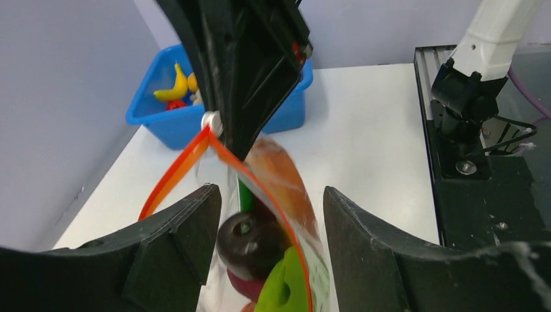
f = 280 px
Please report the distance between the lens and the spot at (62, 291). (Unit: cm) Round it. About 5 cm from the camera.
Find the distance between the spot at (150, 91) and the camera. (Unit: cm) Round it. 66 cm from the camera.
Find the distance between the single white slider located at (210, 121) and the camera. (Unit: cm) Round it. Roughly 18 cm.
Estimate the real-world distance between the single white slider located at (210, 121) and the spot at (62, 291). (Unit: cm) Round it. Estimated: 14 cm.
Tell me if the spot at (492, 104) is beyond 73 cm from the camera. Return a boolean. false
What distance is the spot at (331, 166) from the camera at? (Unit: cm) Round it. 54 cm.
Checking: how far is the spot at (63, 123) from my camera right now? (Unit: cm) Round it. The camera is 60 cm from the spot at (63, 123).
